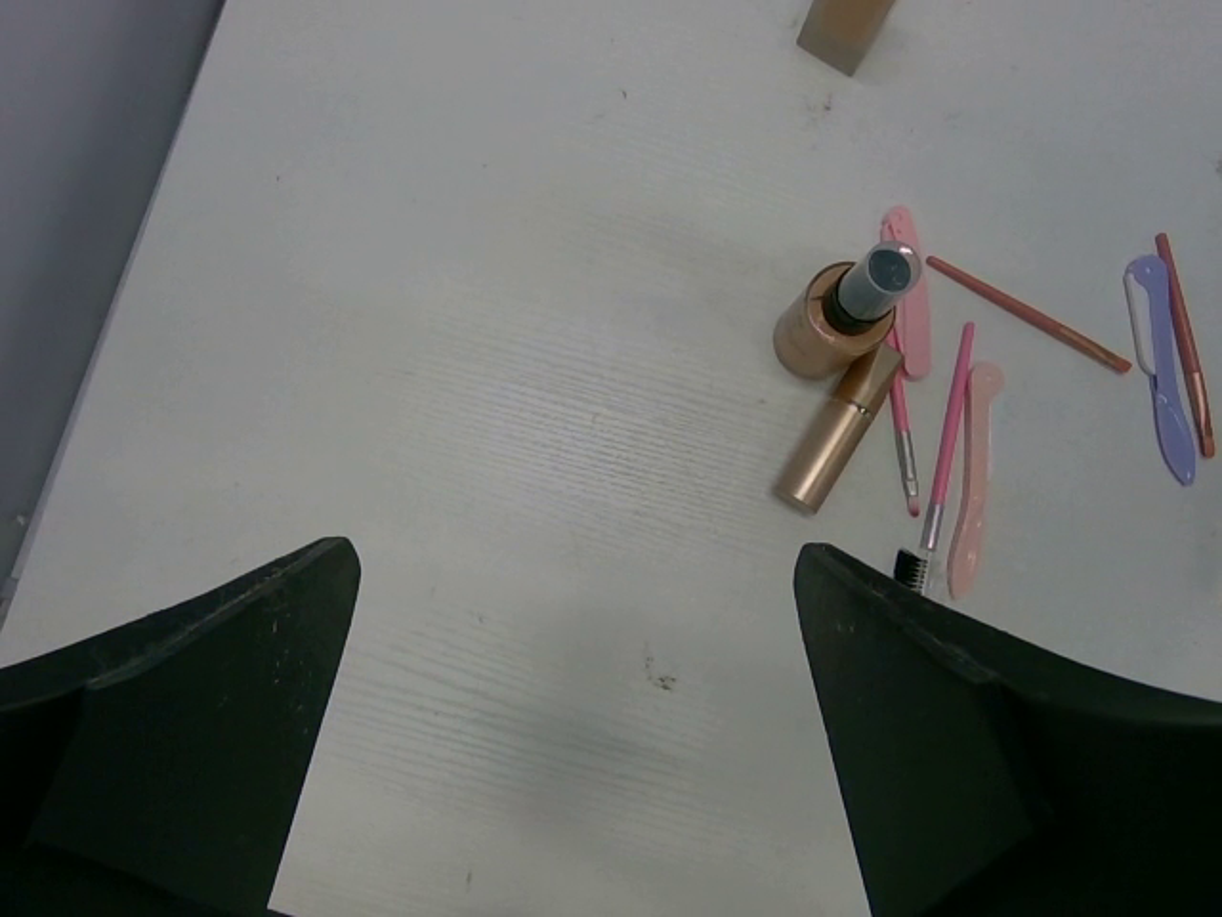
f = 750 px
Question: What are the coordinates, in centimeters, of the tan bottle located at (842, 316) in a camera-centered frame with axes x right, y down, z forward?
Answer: 8.7, -5.6, 27.0

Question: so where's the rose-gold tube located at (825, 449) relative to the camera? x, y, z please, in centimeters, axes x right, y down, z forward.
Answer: 9.4, -0.9, 31.3

